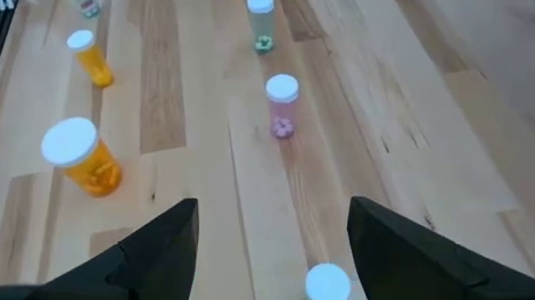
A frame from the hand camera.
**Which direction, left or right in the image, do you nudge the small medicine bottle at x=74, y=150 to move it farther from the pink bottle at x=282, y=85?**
left

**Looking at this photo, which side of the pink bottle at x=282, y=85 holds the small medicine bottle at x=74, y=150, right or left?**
left

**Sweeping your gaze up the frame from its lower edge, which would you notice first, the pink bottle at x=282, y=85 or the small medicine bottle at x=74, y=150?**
the small medicine bottle

